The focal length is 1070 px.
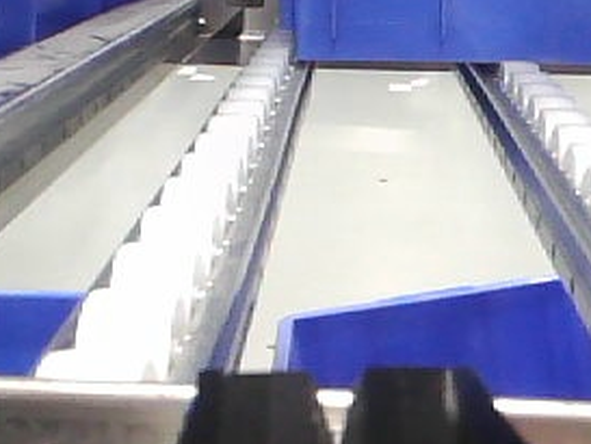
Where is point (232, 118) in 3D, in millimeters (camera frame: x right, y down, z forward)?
(-28, -47, 479)

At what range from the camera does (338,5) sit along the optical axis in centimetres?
67.7

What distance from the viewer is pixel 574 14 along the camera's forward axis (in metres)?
0.660

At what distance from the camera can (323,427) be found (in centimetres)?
10.4

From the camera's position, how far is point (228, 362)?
0.283 m

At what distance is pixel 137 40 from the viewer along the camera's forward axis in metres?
0.658

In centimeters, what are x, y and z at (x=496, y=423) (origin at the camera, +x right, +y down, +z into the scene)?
(1.9, 1.9, 10.1)

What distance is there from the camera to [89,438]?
0.176 m

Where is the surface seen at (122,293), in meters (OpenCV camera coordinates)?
(-0.045, 0.018, 0.279)

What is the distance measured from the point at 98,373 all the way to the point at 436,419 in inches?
5.82

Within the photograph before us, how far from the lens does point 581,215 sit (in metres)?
0.407

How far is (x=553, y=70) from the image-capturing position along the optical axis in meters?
0.716

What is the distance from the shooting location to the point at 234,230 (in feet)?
1.203
